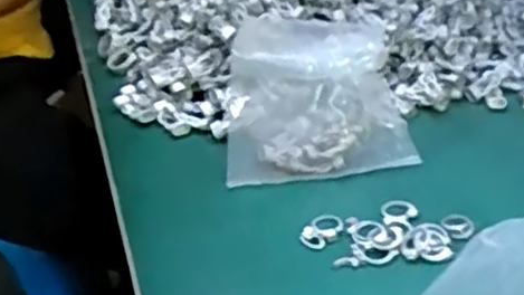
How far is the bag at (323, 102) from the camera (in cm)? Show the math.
Edge pixels: (227, 157), (420, 157)
Physical size ≈ 15.3 cm
Size in pixels = 420 - 227 = 193 px
Focal length ≈ 730 px
Depth = focal length × physical size / size in pixels = 730 × 15.3 / 193 = 57.9 cm
